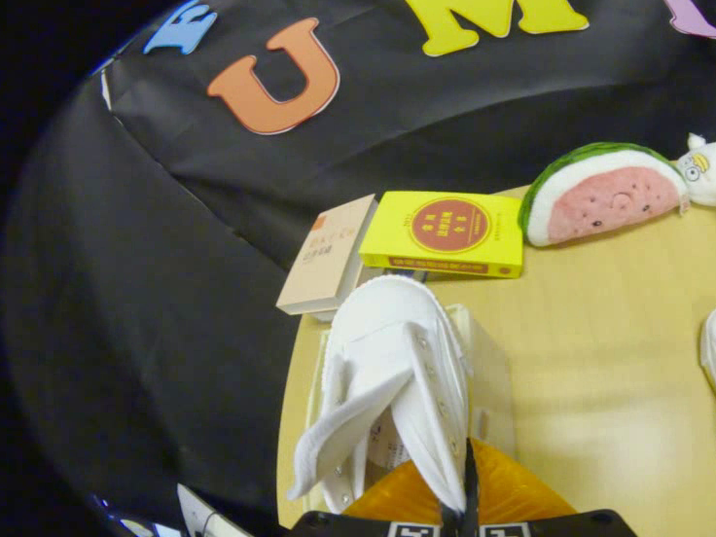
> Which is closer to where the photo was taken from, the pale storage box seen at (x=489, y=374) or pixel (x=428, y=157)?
the pale storage box seen at (x=489, y=374)
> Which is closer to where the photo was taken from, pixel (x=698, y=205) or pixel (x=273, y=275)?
pixel (x=698, y=205)
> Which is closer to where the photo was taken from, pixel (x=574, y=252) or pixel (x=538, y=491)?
pixel (x=538, y=491)
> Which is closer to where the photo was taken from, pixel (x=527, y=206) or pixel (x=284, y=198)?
pixel (x=527, y=206)
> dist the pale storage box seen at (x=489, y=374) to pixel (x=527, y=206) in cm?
roughly 31.6 cm
